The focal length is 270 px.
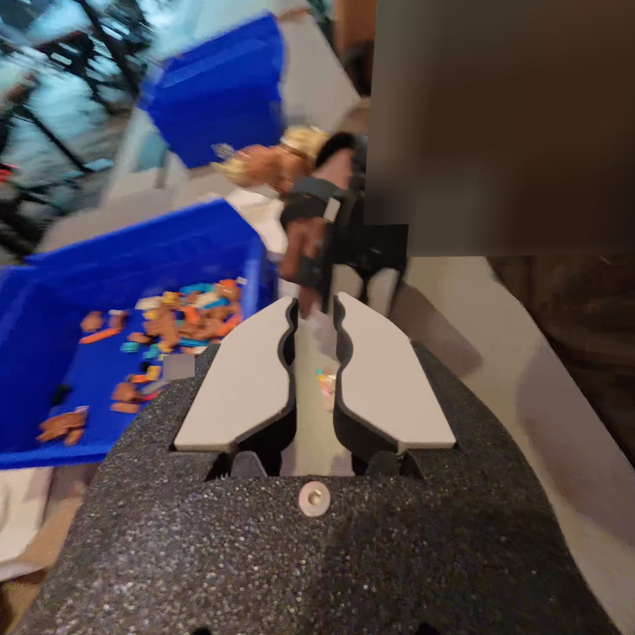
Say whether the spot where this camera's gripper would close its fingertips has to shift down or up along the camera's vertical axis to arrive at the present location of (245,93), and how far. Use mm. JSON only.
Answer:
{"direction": "up", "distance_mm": 478}

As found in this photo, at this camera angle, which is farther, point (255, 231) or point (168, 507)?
point (255, 231)

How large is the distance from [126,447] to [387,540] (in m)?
0.060

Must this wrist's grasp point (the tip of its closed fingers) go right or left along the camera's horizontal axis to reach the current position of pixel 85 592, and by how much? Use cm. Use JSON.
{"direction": "left", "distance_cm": 3.4}

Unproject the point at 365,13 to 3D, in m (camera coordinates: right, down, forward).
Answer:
(0.216, -1.361, 1.193)

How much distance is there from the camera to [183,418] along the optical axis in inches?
2.70

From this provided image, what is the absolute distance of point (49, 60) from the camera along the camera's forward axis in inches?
112.12

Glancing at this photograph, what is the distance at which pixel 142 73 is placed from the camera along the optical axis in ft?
10.718

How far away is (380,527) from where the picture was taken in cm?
4.6

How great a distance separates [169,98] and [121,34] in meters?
4.047

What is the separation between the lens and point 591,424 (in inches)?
9.29

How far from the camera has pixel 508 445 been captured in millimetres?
63

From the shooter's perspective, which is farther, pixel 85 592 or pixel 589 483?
pixel 589 483

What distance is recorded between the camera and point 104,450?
17.9 cm

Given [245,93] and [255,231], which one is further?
[245,93]

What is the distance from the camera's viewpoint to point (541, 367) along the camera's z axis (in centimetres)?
26.6

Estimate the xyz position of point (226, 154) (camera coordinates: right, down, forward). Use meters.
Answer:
(-0.235, -0.422, 0.688)

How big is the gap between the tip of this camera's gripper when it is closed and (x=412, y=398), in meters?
0.082

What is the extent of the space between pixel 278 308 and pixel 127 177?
0.950 metres

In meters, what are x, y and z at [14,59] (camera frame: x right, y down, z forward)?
(-3.659, -3.112, 3.212)

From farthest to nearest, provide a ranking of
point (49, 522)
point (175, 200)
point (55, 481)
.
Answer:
1. point (175, 200)
2. point (55, 481)
3. point (49, 522)

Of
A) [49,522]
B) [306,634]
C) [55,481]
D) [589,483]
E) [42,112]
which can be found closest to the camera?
[306,634]

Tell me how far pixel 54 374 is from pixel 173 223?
245mm

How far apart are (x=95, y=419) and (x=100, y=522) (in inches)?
12.79

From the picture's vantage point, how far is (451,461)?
0.195 feet

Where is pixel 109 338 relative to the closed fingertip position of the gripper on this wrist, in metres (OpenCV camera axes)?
(-0.272, 0.037, 0.205)

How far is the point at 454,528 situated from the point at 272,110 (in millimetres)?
772
